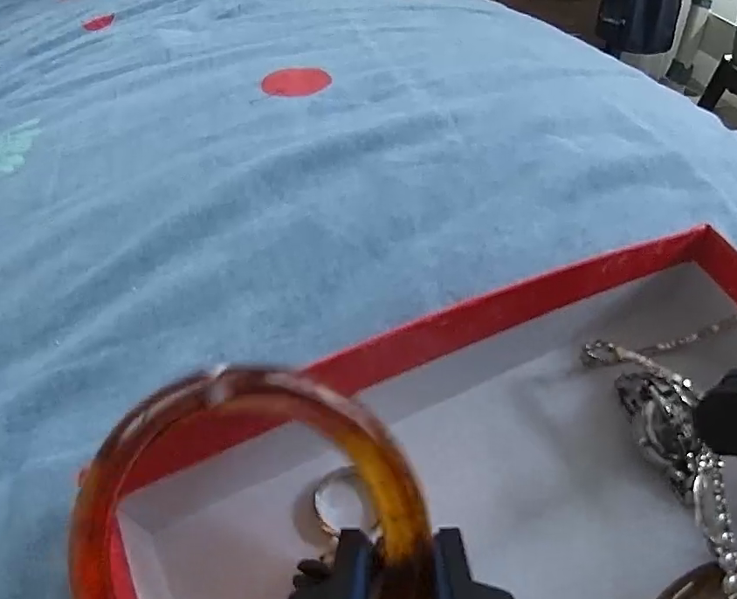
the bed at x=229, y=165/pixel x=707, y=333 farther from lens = bed at x=229, y=165
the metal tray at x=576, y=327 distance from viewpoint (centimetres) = Not in the image
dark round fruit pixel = No dark round fruit in this image
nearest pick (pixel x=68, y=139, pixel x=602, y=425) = pixel x=602, y=425
